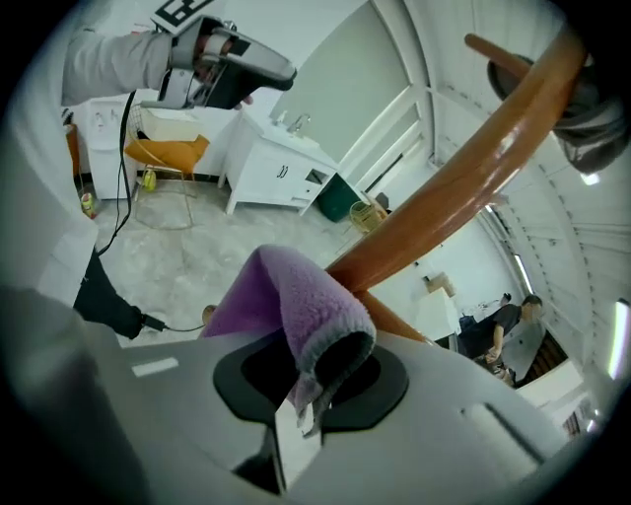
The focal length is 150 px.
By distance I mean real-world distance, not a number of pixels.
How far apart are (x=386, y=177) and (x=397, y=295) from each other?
2762mm

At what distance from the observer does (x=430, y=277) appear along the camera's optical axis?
389.9 cm

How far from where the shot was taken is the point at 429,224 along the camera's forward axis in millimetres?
68

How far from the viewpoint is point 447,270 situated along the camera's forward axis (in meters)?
3.522

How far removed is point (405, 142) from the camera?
7.649 ft

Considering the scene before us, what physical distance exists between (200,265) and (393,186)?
447.0cm

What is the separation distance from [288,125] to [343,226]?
1.708m

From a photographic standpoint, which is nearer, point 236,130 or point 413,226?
point 413,226

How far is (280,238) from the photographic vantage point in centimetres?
144.3

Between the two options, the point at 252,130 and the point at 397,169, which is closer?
the point at 252,130

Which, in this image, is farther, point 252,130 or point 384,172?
point 384,172

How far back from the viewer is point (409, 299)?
242.5 centimetres

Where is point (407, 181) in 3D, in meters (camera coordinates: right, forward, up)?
(2.768, 3.878, 1.981)

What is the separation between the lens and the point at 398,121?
74.94 inches

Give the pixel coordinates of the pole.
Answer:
(444,202)

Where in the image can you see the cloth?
(287, 301)

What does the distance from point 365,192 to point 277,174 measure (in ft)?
8.910

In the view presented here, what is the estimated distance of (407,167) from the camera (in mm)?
3130

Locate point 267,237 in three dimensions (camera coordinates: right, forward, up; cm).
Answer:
(-45.4, 135.2, 9.5)
